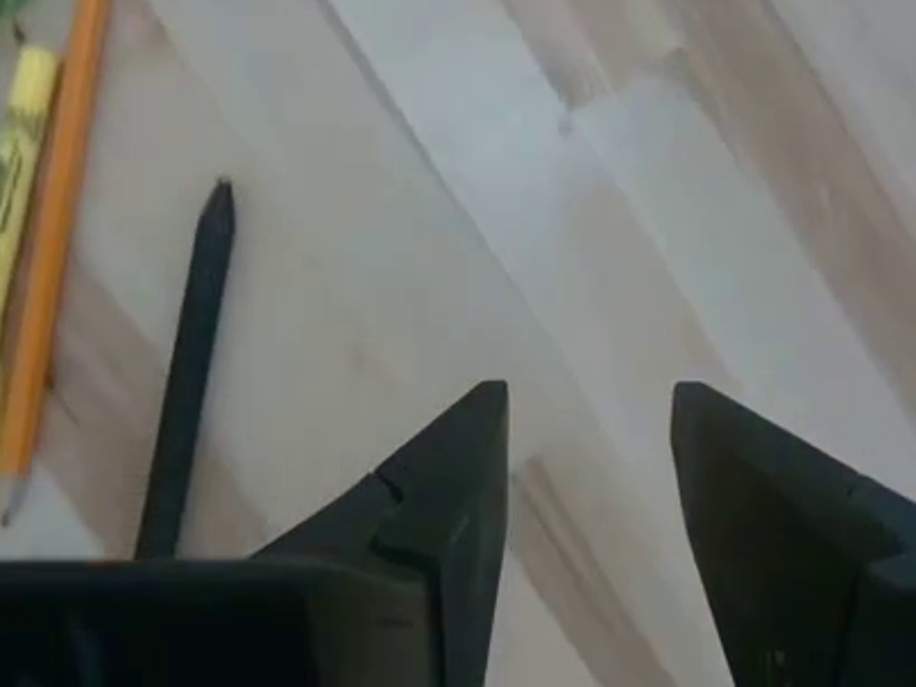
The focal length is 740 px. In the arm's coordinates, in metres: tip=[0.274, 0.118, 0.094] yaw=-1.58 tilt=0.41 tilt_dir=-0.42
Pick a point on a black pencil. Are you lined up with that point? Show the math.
Black pencil: at (193, 375)
Where the gripper would land: (494, 348)
Offset right in the picture ~ -0.084 m
Offset up in the picture ~ -0.006 m
Picture right, in the arm's axes = (cos(yaw), sin(yaw)) = (cos(-1.58), sin(-1.58)) = (-0.009, -1.000)
Picture up, in the arm's axes = (-sin(yaw), cos(yaw)) = (1.000, -0.009)
Move = offset right * picture right + offset up * picture up = -0.084 * (-0.009, -1.000) + (-0.006) * (1.000, -0.009) = (-0.005, 0.084) m
Target = tip + move = (0.274, 0.118) + (-0.005, 0.084) = (0.269, 0.202) m
Length of the move = sqrt((-0.005)**2 + 0.084**2) = 0.084 m
Lined up (within 0.02 m)? 0.084 >= 0.02, so no
